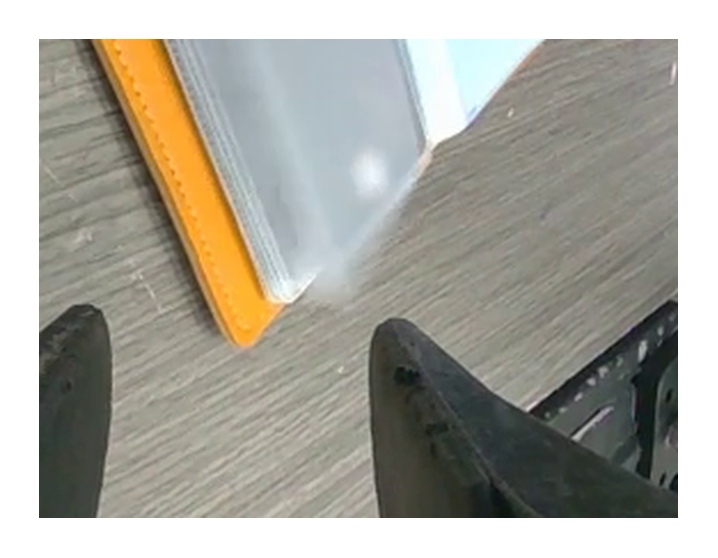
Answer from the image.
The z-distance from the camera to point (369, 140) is 22.3 centimetres.
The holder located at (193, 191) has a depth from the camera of 19.3 centimetres.
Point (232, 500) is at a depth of 23.7 centimetres.
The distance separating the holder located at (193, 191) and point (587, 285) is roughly 20.1 centimetres.
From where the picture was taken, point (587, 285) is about 35.9 centimetres away.
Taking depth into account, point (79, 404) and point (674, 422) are 35.6 centimetres apart.
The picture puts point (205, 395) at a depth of 22.0 centimetres.
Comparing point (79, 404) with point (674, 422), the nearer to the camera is point (79, 404).
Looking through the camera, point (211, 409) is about 22.3 centimetres away.
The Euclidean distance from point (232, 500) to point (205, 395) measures 3.1 centimetres.
